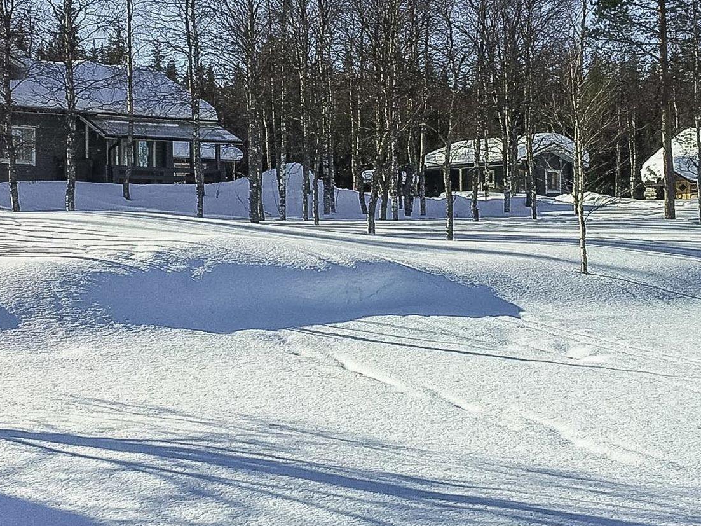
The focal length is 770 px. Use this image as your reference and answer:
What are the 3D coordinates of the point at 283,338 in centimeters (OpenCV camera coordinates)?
(-88, 98, 1046)

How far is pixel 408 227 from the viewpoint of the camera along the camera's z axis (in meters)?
23.5

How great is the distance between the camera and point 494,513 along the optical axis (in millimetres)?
4957

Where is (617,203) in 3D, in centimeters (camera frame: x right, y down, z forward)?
(1196, -267, 3431)

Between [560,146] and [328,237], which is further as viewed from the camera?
[560,146]

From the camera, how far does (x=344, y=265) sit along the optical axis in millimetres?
13418

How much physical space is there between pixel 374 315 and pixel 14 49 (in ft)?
75.7

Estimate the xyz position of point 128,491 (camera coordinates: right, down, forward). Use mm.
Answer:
(-1464, 1497, 5313)

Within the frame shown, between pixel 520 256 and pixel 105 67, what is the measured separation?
31242 mm

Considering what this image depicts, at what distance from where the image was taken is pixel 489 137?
38204 millimetres

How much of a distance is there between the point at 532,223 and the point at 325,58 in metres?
9.33

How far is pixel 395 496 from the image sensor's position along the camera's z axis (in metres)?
5.24

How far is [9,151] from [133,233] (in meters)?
12.2

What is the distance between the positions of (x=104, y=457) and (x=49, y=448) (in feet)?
1.71

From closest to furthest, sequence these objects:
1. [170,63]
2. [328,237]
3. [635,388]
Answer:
1. [635,388]
2. [328,237]
3. [170,63]

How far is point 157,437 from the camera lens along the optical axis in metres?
6.47

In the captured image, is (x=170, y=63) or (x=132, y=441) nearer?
(x=132, y=441)

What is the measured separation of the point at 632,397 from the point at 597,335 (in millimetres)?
3215

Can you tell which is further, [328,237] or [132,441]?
[328,237]

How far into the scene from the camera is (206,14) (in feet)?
81.7

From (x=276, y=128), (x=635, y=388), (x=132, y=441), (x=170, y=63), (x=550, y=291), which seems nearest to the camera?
(x=132, y=441)

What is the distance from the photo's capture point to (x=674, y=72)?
28.2m

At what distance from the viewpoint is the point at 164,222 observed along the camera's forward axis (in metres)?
19.5
